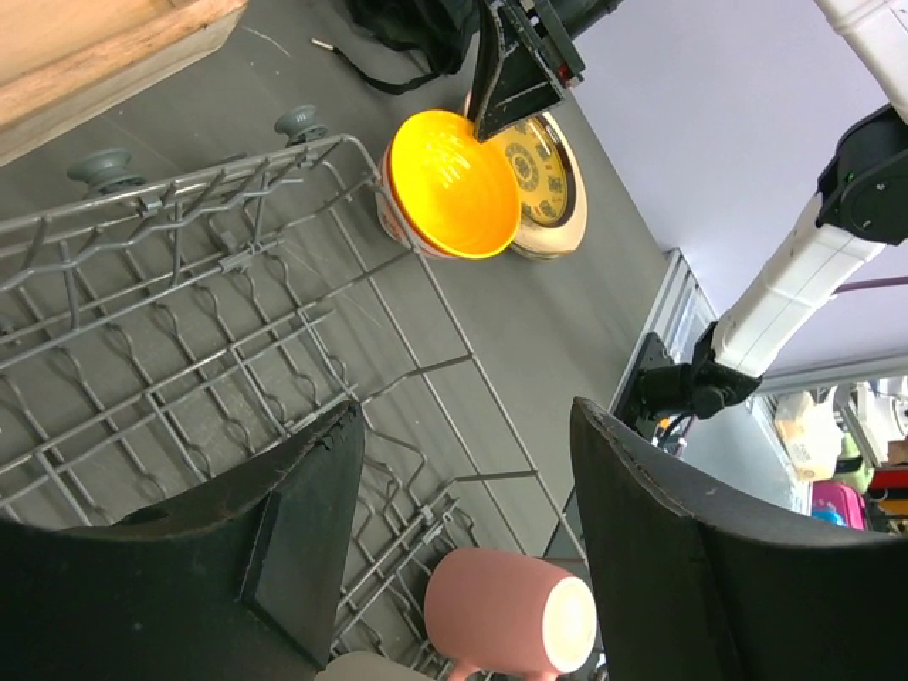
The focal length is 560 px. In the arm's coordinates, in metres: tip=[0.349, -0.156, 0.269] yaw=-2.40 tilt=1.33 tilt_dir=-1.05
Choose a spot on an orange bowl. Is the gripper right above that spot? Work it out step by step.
Orange bowl: pixel (451, 183)
Where the gripper would land: (189, 490)
Error right in the picture ≈ 0.157 m
Error up in the picture ≈ 0.266 m
Picture right, in the arm's axes = (cos(yaw), sin(yaw)) = (cos(-2.40), sin(-2.40)) = (-0.737, -0.675)
Picture up, in the arm's axes = (-sin(yaw), cos(yaw)) = (0.675, -0.737)
Move = error right × picture right + error up × picture up = 0.157 × (-0.737, -0.675) + 0.266 × (0.675, -0.737) = (0.064, -0.302) m
Goal = tip + move = (0.349, -0.156) + (0.064, -0.302) = (0.413, -0.458) m
Distance to move = √(0.064² + (-0.302)²) = 0.309 m
Lined up (within 0.02 m)? 0.309 ≥ 0.02, so no
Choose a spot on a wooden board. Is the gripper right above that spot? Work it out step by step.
Wooden board: pixel (74, 56)
Where the gripper would land: (189, 490)
Error right in the picture ≈ -0.113 m
Error up in the picture ≈ 0.210 m
Picture right, in the arm's axes = (cos(yaw), sin(yaw)) = (cos(-2.40), sin(-2.40)) = (-0.737, -0.675)
Picture up, in the arm's axes = (-sin(yaw), cos(yaw)) = (0.675, -0.737)
Move = error right × picture right + error up × picture up = -0.113 × (-0.737, -0.675) + 0.210 × (0.675, -0.737) = (0.225, -0.078) m
Goal = tip + move = (0.349, -0.156) + (0.225, -0.078) = (0.574, -0.234) m
Distance to move = √(0.225² + (-0.078)²) = 0.238 m
Lined up (within 0.02 m)? 0.238 ≥ 0.02, so no
